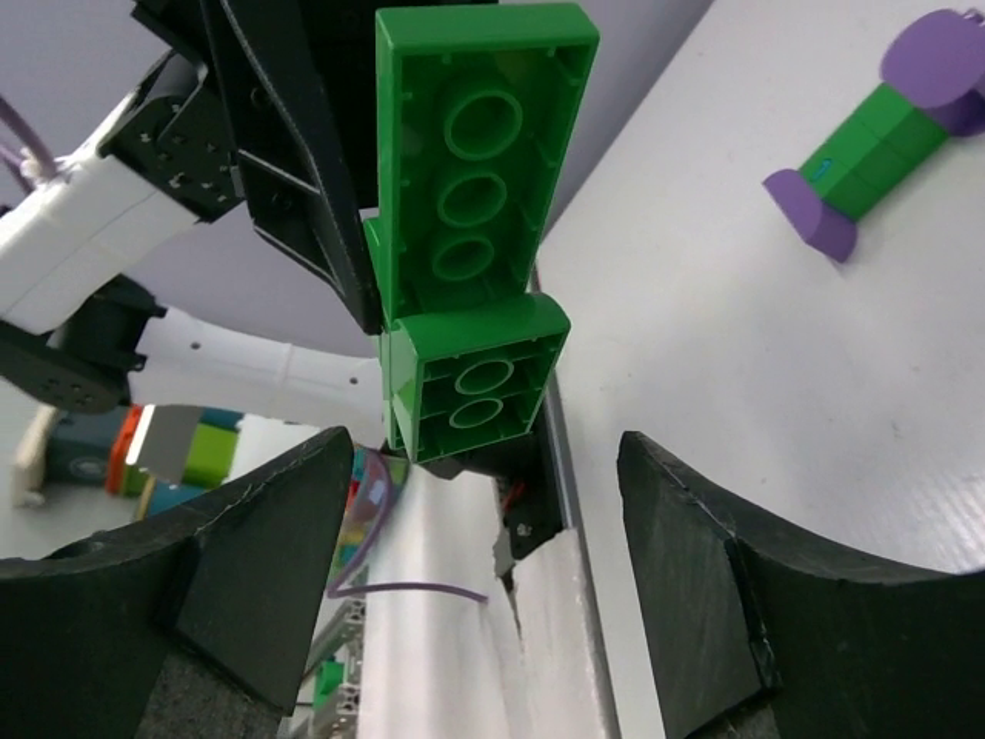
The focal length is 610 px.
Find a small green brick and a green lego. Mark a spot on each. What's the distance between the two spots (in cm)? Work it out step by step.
Small green brick: at (887, 114), depth ≈ 30.0 cm
Green lego: at (467, 373), depth ≈ 12.8 cm
Offset in the image plane ≈ 23.8 cm
Depth offset = 30.0 - 12.8 = 17.2 cm
Distance = sqrt(offset in the image plane^2 + depth offset^2) = sqrt(23.8^2 + 17.2^2) = 29.4 cm
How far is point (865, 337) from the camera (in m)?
0.308
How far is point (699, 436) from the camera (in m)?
0.394
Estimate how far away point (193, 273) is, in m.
0.742
